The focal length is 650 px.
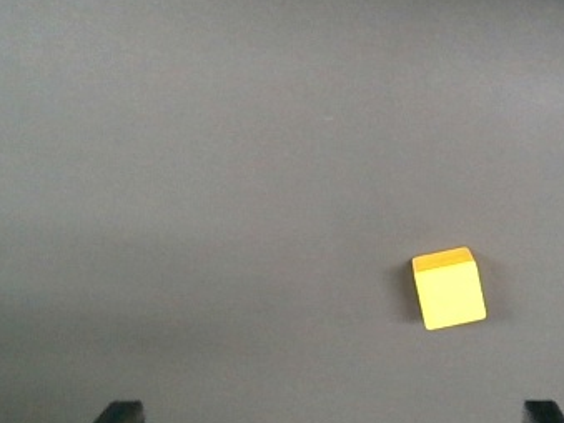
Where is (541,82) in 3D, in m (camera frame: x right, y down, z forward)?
(0.217, -0.108, 0.513)

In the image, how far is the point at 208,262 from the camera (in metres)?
0.582

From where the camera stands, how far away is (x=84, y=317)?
0.607 metres

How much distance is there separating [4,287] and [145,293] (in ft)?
0.421

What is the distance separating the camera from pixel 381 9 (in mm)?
521

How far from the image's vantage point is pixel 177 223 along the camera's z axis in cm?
57.9

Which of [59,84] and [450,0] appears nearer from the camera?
[450,0]

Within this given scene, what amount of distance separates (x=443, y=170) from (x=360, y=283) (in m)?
0.123

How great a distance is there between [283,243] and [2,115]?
26.5cm

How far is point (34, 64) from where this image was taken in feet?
1.872

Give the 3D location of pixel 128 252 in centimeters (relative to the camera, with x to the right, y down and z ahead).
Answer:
(-13.3, 3.6, 59.0)

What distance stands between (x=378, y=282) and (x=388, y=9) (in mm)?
233

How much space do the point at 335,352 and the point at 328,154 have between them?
0.178 meters

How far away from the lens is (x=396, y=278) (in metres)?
0.561

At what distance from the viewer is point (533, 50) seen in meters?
0.510

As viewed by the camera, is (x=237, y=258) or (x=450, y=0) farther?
(x=237, y=258)

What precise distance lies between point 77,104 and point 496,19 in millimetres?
361

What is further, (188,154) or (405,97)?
(188,154)

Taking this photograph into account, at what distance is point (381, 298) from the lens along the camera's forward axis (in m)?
0.566

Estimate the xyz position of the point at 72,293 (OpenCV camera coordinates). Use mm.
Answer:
(-185, 73, 605)

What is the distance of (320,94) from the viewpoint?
0.541 meters
